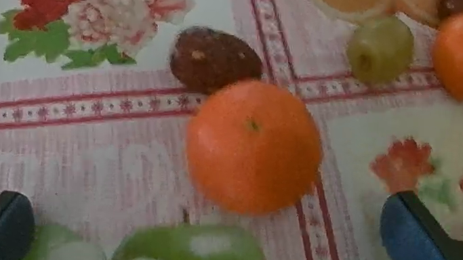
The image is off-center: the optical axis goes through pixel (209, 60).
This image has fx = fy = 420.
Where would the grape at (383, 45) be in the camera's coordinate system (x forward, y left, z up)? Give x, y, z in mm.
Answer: 128, -58, 9
